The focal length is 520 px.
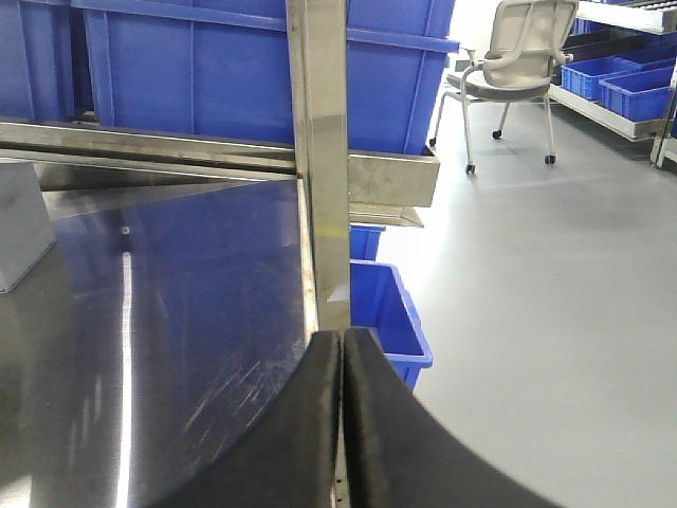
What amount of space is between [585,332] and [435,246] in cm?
67.1

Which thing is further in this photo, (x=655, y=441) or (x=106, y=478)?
(x=655, y=441)

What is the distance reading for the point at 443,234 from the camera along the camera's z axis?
221.6 centimetres

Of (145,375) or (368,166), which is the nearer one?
(145,375)

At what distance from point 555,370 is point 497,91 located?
173.4 cm

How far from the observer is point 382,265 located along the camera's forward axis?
125.6 centimetres

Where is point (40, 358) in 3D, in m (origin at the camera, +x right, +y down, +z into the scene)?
(-0.194, 0.080, 0.348)

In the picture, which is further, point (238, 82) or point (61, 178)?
point (238, 82)

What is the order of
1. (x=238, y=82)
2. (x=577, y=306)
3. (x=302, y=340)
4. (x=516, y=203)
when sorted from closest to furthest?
(x=302, y=340), (x=238, y=82), (x=577, y=306), (x=516, y=203)

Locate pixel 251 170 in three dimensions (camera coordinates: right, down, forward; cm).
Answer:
(-10.8, -8.4, 66.7)

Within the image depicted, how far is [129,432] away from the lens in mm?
294

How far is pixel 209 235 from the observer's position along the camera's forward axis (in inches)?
20.24

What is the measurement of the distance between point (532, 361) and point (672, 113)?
198.8 cm

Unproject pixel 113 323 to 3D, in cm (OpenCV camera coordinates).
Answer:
(-16.1, 6.3, 38.3)

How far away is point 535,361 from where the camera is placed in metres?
1.519

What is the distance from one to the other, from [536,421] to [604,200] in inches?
60.11

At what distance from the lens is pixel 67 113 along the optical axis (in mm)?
702

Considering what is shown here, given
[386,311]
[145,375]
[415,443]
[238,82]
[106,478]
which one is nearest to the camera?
[415,443]

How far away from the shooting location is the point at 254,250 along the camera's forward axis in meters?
0.485

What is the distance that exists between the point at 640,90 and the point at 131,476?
3555mm

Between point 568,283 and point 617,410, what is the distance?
0.603 meters

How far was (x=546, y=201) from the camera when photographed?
2.486m

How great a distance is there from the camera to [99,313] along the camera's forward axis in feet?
1.292
